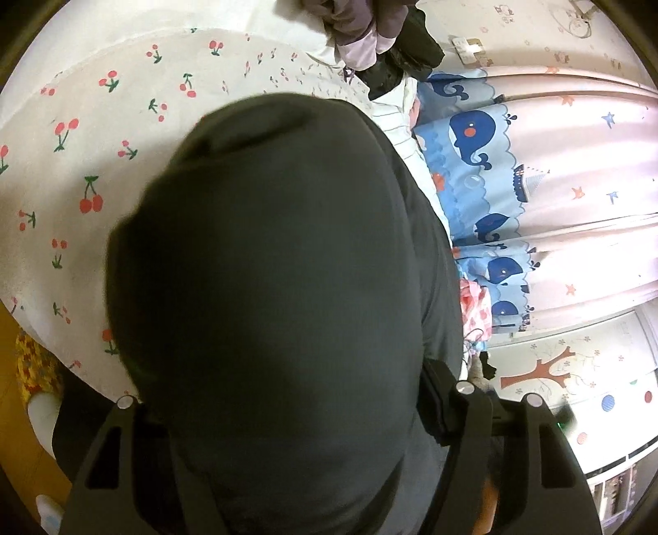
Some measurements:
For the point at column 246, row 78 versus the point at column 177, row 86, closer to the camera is the point at column 177, row 86.
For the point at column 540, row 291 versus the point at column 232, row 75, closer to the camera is the point at column 232, row 75.
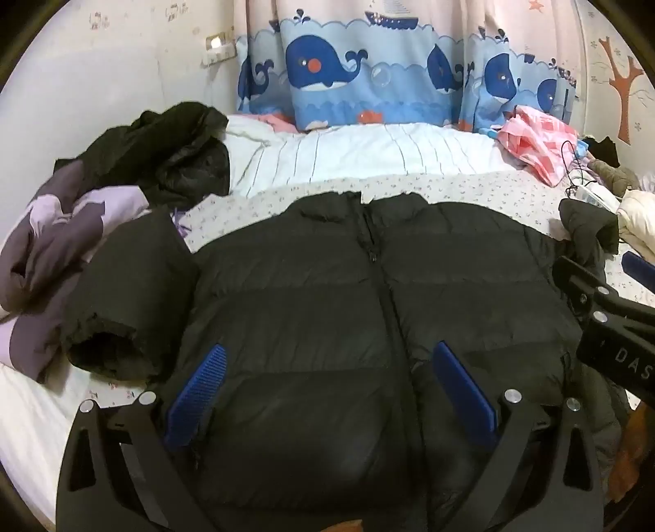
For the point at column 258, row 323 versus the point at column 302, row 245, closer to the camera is the point at column 258, row 323.
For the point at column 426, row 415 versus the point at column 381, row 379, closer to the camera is the point at column 426, row 415.
